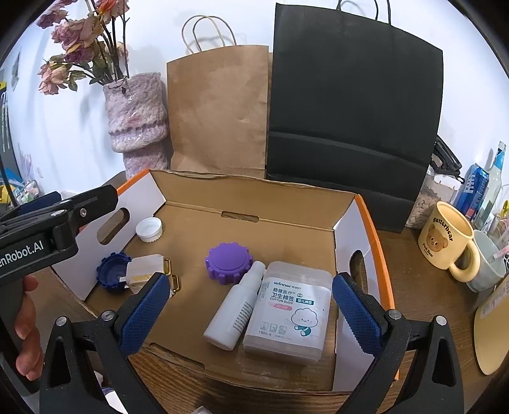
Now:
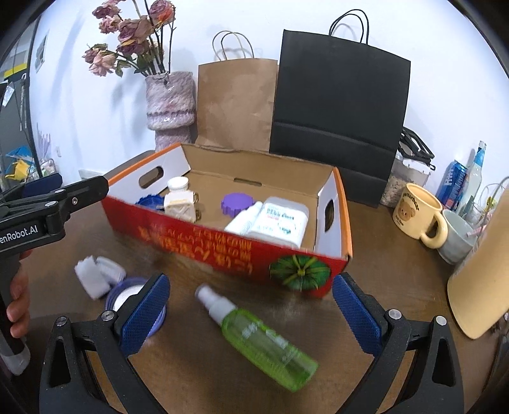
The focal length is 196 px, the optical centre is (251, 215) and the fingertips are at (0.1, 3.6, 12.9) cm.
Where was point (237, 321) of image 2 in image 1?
out of view
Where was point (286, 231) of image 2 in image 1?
[304, 331]
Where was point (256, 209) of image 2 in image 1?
[255, 278]
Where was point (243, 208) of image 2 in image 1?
[237, 272]
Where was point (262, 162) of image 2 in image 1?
[258, 190]
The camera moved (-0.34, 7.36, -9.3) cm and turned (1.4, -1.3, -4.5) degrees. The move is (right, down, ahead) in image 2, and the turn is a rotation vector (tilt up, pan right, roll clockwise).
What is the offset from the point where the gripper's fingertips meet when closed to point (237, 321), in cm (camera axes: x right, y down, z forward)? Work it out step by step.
Match in image 1: out of view, so can't triangulate
Depth ≈ 14.2 cm
Right of the camera ≈ -1.1 cm
Down from the camera ≈ 8.6 cm
Offset = (right, down, depth) - fingertips = (-1.1, 8.6, 14.2) - (0.1, 3.6, 12.9) = (-1.2, 5.0, 1.3) cm
Is that point where the fingertips would close? no
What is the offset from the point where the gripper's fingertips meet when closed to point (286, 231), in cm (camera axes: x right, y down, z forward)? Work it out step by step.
Match in image 1: (304, 331)
Lens distortion: too large to triangulate
Depth ≈ 21.4 cm
Right of the camera = (x - centre x) · depth / focal length = (286 - 251) · 21.4 / 196 = 3.8 cm
Down from the camera = (y - centre y) · depth / focal length = (231 - 215) · 21.4 / 196 = 1.7 cm
Offset = (right, down, depth) - fingertips = (3.8, 1.7, 21.4) - (0.1, 3.6, 12.9) = (3.7, -1.9, 8.5) cm
Is that point where the fingertips would close? no
